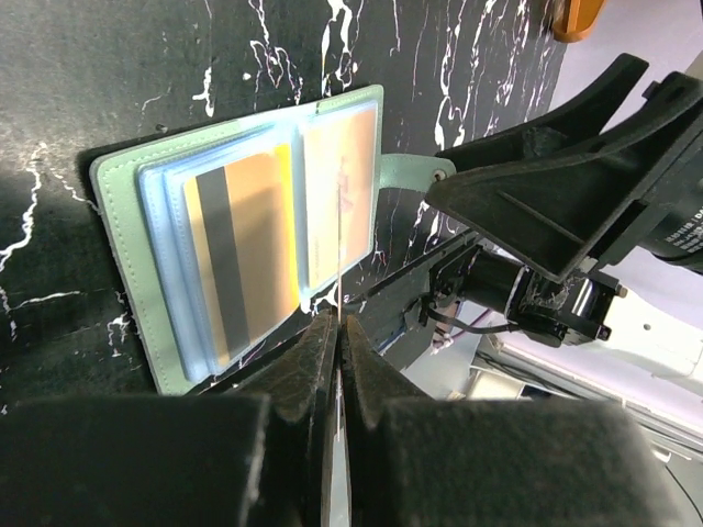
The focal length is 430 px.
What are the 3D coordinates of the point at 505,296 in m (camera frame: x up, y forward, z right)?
(-0.032, 0.457, 0.172)

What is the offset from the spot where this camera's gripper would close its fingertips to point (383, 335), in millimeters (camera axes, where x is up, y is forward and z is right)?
(-40, 224, 36)

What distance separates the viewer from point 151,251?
0.146m

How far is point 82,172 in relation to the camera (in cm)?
12.4

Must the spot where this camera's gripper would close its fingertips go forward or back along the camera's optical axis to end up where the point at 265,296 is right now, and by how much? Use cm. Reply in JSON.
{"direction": "forward", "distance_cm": 4.8}

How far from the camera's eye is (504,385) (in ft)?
2.657

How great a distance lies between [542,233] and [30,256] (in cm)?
21.1

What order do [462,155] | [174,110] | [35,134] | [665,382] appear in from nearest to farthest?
[35,134] < [174,110] < [462,155] < [665,382]

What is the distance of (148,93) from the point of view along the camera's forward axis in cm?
13.2

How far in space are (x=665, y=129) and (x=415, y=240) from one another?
7.89 inches

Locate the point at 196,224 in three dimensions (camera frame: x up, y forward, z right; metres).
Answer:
(0.015, 0.152, -0.052)

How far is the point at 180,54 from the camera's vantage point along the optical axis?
0.136m

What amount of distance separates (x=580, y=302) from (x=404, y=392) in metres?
0.396

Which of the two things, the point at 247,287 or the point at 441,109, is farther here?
the point at 441,109

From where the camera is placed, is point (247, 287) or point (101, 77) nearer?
point (101, 77)

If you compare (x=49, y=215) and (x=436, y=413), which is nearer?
(x=436, y=413)

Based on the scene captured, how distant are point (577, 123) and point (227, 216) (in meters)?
0.198

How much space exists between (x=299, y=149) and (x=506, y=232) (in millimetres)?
114

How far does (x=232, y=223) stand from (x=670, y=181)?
190 mm

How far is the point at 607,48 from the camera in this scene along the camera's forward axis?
589mm

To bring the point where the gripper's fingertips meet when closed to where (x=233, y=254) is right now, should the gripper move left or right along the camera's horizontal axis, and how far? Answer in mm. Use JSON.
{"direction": "left", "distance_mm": 42}

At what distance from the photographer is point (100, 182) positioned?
0.124 metres

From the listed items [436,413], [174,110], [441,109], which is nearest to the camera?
[436,413]

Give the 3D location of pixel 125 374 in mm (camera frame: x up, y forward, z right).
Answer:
(-41, 161, -82)

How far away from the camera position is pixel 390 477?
0.113ft

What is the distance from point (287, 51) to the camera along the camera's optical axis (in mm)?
173

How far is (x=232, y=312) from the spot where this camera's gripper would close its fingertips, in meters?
0.056
